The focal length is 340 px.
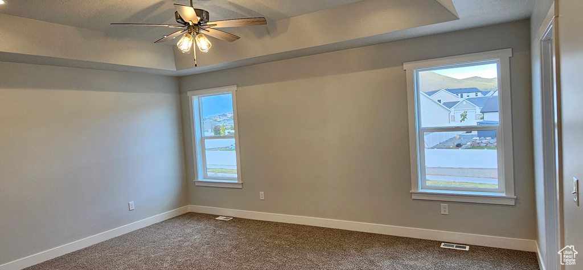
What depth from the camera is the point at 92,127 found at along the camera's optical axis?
436 cm

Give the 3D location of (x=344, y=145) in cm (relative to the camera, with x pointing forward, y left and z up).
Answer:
(416, -64, -13)

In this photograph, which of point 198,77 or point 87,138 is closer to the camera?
point 87,138

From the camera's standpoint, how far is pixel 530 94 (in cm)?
314

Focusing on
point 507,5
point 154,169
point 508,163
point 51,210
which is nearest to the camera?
point 507,5

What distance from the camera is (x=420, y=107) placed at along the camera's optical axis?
3.74 m

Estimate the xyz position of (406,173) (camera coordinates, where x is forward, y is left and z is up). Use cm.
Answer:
(379, -128, -43)

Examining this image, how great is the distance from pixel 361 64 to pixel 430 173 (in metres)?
1.46

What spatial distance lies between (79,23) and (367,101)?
325 centimetres

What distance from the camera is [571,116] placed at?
1560mm

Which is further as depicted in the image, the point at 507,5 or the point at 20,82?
the point at 20,82

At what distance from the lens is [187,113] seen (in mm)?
5480

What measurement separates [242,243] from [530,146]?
312 centimetres

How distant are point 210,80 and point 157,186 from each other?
1783 mm

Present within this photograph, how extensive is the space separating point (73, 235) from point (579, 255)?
15.5ft

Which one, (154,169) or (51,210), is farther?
(154,169)

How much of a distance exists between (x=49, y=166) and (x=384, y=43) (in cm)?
407

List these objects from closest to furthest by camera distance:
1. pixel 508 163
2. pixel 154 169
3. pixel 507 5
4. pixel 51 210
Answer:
1. pixel 507 5
2. pixel 508 163
3. pixel 51 210
4. pixel 154 169

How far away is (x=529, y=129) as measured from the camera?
3.19 metres

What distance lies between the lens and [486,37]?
3305mm

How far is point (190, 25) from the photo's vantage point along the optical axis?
269cm

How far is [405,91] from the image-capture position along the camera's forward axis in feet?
12.2

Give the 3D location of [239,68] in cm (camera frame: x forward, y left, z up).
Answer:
(484, 73, 95)
